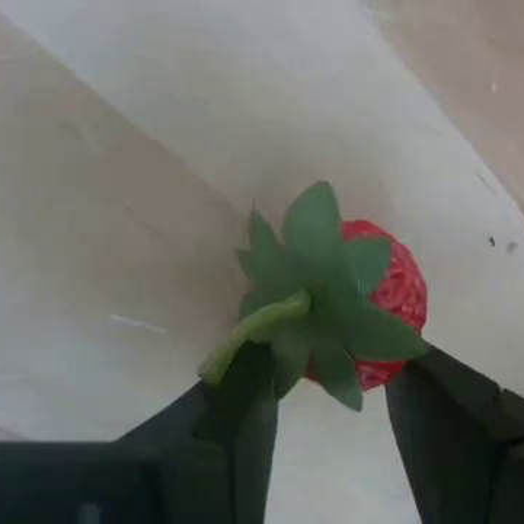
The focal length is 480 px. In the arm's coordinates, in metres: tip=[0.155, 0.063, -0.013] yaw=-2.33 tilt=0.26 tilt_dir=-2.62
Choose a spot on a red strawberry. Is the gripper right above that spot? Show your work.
Red strawberry: pixel (399, 296)
Spot straight below the gripper: (333, 346)
Offset right in the picture ≈ 0.004 m
Offset up in the picture ≈ 0.023 m
Picture right, in the arm's axes = (cos(yaw), sin(yaw)) = (cos(-2.33), sin(-2.33)) = (-0.688, -0.725)
Picture up, in the arm's axes = (-sin(yaw), cos(yaw)) = (0.725, -0.688)
Move = offset right * picture right + offset up * picture up = 0.004 * (-0.688, -0.725) + 0.023 * (0.725, -0.688) = (0.014, -0.019) m
New position = tip + move = (0.155, 0.063) + (0.014, -0.019) = (0.169, 0.044) m
Length of the move = sqrt(0.014^2 + (-0.019)^2) = 0.024 m
Lined up (within 0.02 m)? 0.024 >= 0.02, so no
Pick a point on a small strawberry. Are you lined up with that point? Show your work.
Small strawberry: pixel (335, 303)
Spot straight below the gripper: (333, 346)
Offset right in the picture ≈ -0.006 m
Offset up in the picture ≈ 0.023 m
Picture right, in the arm's axes = (cos(yaw), sin(yaw)) = (cos(-2.33), sin(-2.33)) = (-0.688, -0.725)
Picture up, in the arm's axes = (-sin(yaw), cos(yaw)) = (0.725, -0.688)
Move = offset right * picture right + offset up * picture up = -0.006 * (-0.688, -0.725) + 0.023 * (0.725, -0.688) = (0.021, -0.011) m
New position = tip + move = (0.155, 0.063) + (0.021, -0.011) = (0.176, 0.052) m
Length of the move = sqrt(0.021^2 + (-0.011)^2) = 0.024 m
Lined up (within 0.02 m)? 0.024 >= 0.02, so no
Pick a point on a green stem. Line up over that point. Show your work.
Green stem: pixel (287, 310)
Spot straight below the gripper: (333, 346)
Offset right in the picture ≈ -0.014 m
Offset up in the picture ≈ 0.021 m
Picture right, in the arm's axes = (cos(yaw), sin(yaw)) = (cos(-2.33), sin(-2.33)) = (-0.688, -0.725)
Picture up, in the arm's axes = (-sin(yaw), cos(yaw)) = (0.725, -0.688)
Move = offset right * picture right + offset up * picture up = -0.014 * (-0.688, -0.725) + 0.021 * (0.725, -0.688) = (0.025, -0.004) m
New position = tip + move = (0.155, 0.063) + (0.025, -0.004) = (0.180, 0.059) m
Length of the move = sqrt(0.025^2 + (-0.004)^2) = 0.025 m
Already lined up (within 0.02 m)? 0.025 >= 0.02, so no
